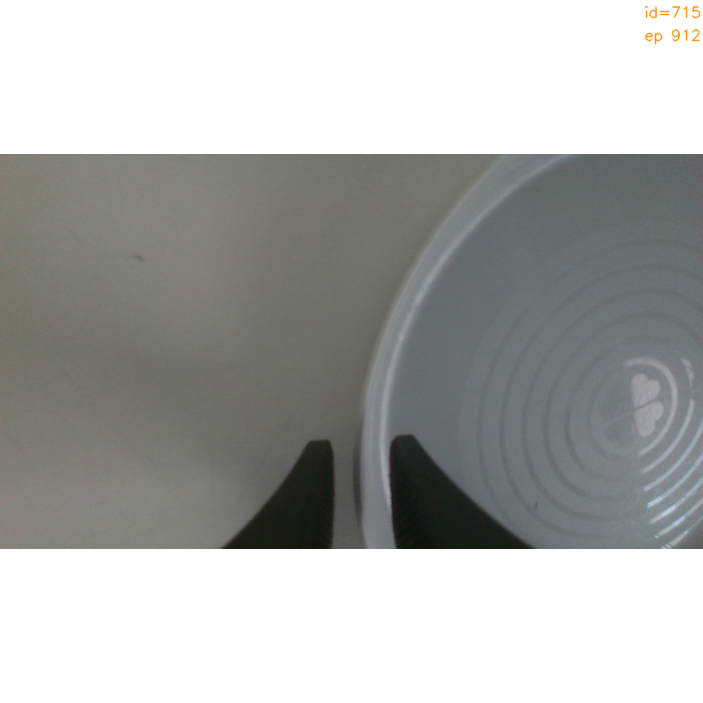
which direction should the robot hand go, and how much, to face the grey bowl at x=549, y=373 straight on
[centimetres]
5.9 cm to the right; 0.8 cm up
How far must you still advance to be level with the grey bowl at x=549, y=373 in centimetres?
around 4.6 cm
